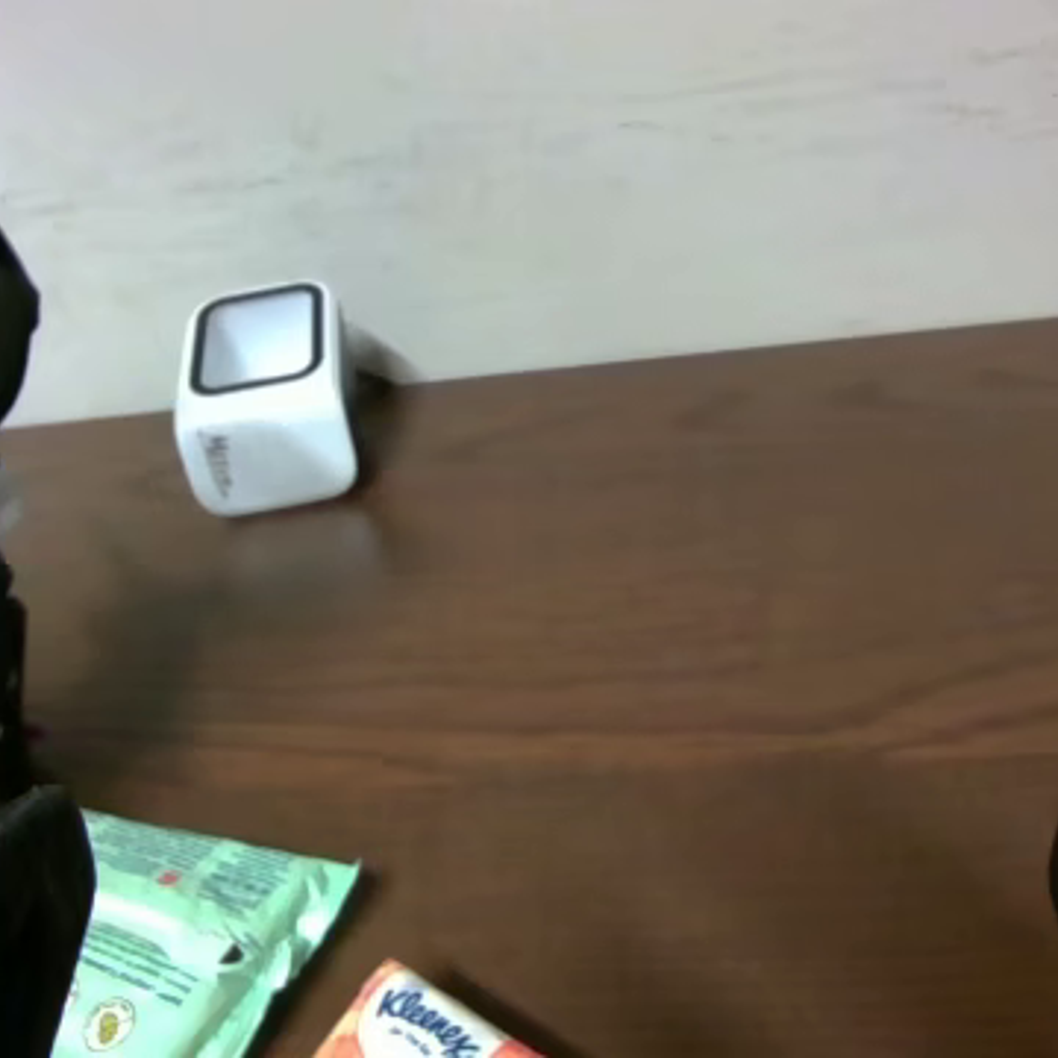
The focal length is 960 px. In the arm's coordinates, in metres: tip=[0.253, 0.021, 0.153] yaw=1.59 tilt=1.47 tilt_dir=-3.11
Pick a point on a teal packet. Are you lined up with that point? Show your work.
Teal packet: pixel (213, 906)
Going straight down, the gripper lands: below the image
Error right in the image ~ -0.122 m
Error up in the image ~ 0.110 m
Image right, in the arm's axes = (cos(yaw), sin(yaw)) = (cos(1.59), sin(1.59)) = (-0.019, 1.000)
Image up, in the arm's axes = (-sin(yaw), cos(yaw)) = (-1.000, -0.019)
Move = error right * image right + error up * image up = -0.122 * (-0.019, 1.000) + 0.110 * (-1.000, -0.019) = (-0.108, -0.124) m
Target = tip + move = (0.253, 0.021) + (-0.108, -0.124) = (0.145, -0.103) m
Length of the move = sqrt((-0.108)**2 + (-0.124)**2) = 0.164 m
Lined up (within 0.02 m)? 0.164 >= 0.02, so no
